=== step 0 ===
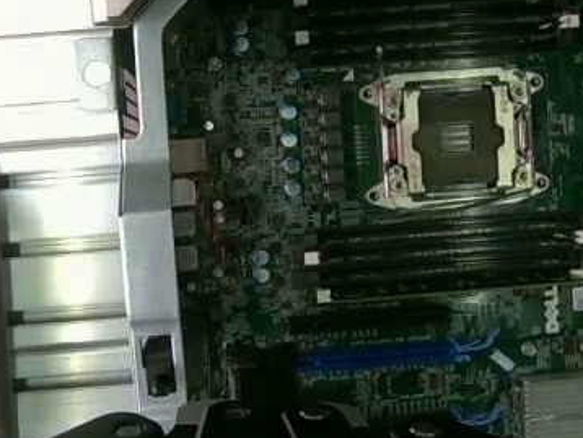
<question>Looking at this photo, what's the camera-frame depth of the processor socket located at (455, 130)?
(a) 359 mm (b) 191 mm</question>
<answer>a</answer>
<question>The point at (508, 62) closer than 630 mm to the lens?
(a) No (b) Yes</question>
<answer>b</answer>
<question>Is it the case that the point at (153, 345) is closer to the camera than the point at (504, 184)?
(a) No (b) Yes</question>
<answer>b</answer>
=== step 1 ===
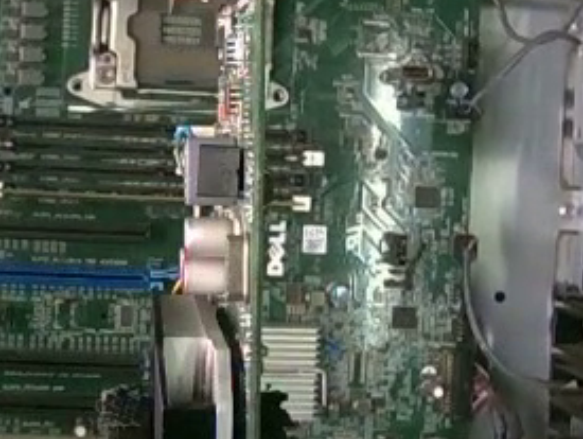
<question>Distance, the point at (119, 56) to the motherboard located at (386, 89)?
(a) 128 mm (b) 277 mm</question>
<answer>a</answer>
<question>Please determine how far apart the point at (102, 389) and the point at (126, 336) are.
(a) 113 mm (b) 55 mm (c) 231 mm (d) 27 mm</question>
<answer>d</answer>
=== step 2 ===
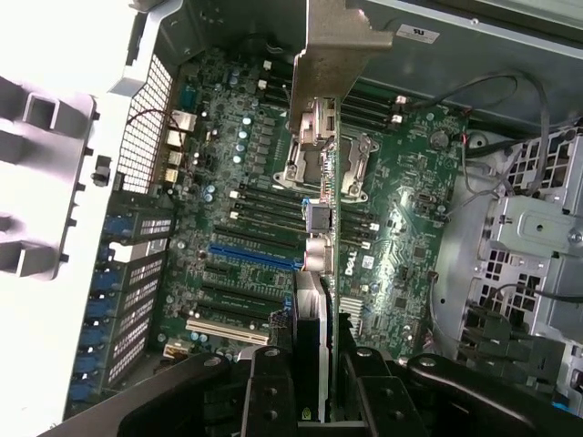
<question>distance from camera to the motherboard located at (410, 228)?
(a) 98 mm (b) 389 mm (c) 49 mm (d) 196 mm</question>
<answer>b</answer>
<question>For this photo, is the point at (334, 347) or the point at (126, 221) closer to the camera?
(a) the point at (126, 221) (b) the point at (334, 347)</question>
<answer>b</answer>
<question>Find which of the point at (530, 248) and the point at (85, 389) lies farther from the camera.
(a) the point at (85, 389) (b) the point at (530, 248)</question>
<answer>b</answer>
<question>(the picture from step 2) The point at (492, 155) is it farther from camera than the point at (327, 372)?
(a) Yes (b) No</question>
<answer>a</answer>
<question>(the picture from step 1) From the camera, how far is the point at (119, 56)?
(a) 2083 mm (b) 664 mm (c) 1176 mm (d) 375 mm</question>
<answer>d</answer>
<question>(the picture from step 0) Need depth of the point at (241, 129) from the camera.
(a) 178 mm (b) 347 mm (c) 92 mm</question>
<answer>b</answer>
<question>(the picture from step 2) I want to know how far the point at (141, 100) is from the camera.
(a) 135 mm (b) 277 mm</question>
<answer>b</answer>
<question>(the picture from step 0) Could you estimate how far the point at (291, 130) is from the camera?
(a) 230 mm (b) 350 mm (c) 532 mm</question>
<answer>b</answer>
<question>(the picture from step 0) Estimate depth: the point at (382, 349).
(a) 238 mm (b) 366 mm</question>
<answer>b</answer>
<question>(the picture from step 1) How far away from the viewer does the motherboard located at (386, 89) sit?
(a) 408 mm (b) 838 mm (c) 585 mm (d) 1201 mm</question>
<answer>a</answer>
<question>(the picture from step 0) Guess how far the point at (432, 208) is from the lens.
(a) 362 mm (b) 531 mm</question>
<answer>a</answer>
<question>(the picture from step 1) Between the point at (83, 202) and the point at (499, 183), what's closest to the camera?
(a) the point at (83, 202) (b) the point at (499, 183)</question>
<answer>a</answer>
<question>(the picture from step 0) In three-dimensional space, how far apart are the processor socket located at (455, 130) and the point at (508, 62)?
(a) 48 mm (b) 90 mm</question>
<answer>a</answer>
